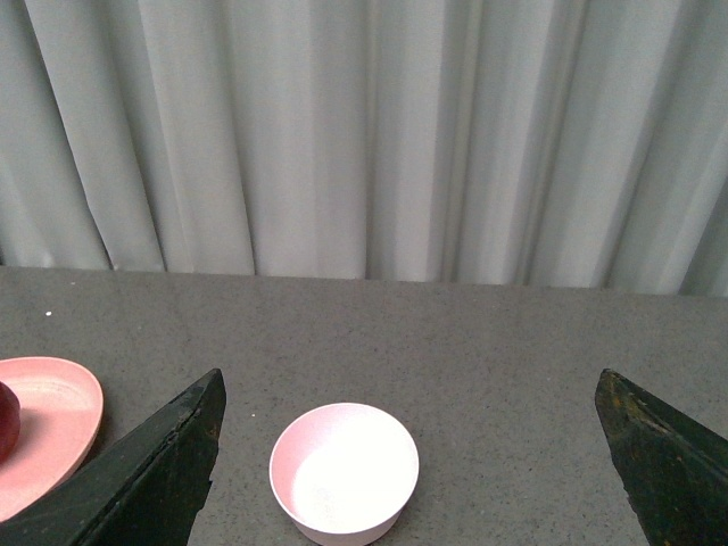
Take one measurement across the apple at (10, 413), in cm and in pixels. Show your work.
Actual span ≈ 6.0 cm
Edge pixels: (10, 389), (10, 453)
Apparent span = 453 − 389 = 64 px
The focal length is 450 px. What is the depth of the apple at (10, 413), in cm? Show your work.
Depth = focal length × actual span ÷ apparent span = 450 × 6.0 ÷ 64 = 42.2 cm
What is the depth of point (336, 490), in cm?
39.5
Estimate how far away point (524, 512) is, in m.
0.379
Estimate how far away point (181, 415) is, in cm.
8.1
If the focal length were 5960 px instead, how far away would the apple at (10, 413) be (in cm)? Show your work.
Depth = focal length × actual span ÷ apparent span = 5960 × 6.0 ÷ 64 = 558.8 cm
